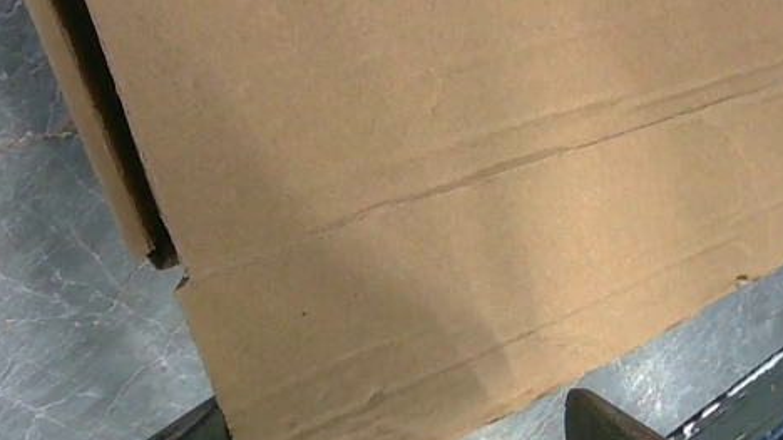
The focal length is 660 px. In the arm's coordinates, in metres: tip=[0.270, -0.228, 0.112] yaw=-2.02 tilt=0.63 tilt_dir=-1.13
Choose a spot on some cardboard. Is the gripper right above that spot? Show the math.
Cardboard: at (457, 156)
Spot straight below the gripper: (396, 402)
Error right in the picture ≈ 0.014 m
Error up in the picture ≈ 0.053 m
Picture right, in the arm's axes = (cos(yaw), sin(yaw)) = (cos(-2.02), sin(-2.02)) = (-0.434, -0.901)
Picture up, in the arm's axes = (-sin(yaw), cos(yaw)) = (0.901, -0.434)
Move = error right * picture right + error up * picture up = 0.014 * (-0.434, -0.901) + 0.053 * (0.901, -0.434) = (0.042, -0.036) m
Goal = tip + move = (0.270, -0.228) + (0.042, -0.036) = (0.312, -0.264) m
Distance to move = sqrt(0.042^2 + (-0.036)^2) = 0.055 m
Lined up (within 0.02 m)? 0.055 >= 0.02, so no
